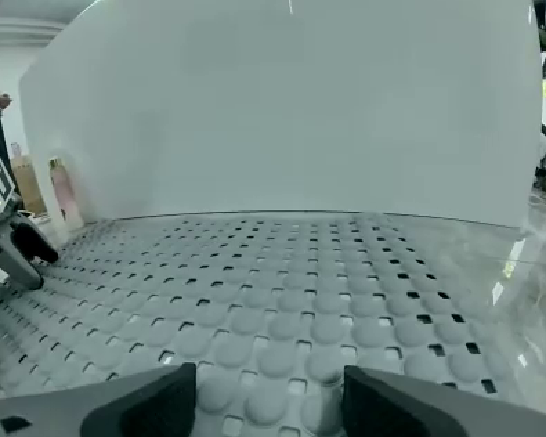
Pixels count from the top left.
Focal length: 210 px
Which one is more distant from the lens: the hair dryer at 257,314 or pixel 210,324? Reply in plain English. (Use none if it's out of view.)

none

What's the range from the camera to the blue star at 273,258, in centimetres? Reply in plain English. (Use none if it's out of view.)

none

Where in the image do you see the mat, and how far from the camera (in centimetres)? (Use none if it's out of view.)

273,282, 14.5 centimeters

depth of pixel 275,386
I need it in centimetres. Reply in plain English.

I'd say 8.9 centimeters.

